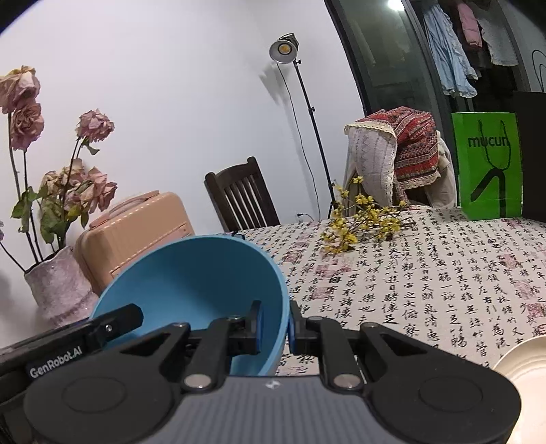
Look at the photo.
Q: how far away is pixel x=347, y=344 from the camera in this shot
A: approximately 75 millimeters
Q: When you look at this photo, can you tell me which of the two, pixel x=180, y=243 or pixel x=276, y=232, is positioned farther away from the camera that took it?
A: pixel x=276, y=232
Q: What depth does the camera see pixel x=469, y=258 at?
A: approximately 395 millimeters
